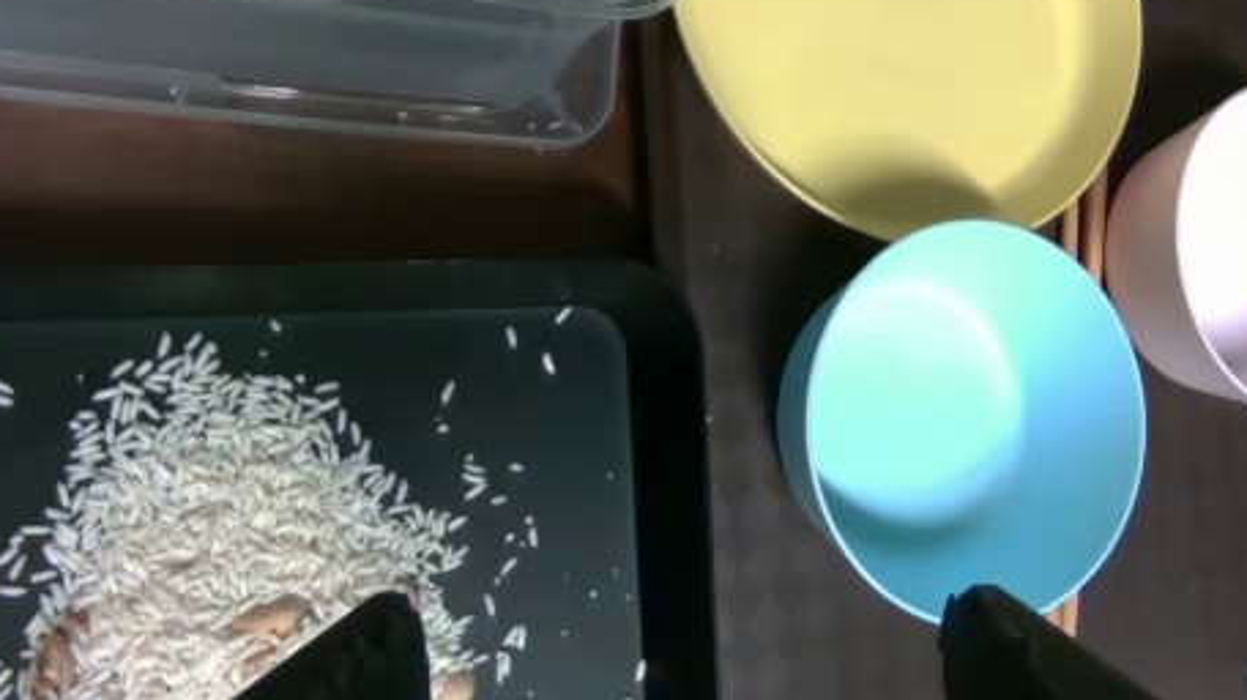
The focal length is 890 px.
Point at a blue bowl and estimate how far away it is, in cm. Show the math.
Location: (958, 389)
Edges: (846, 551), (1104, 294)
Span in the image = √((1104 - 846)² + (551 - 294)²) = 364 px
Actual span ≈ 11.4 cm
Depth = focal length × actual span / span in the image = 890 × 11.4 / 364 = 27.9 cm
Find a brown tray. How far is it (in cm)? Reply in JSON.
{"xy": [1231, 602], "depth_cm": 34.6}
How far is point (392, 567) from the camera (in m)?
0.25
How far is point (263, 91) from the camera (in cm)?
24.5
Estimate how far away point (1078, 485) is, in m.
0.28
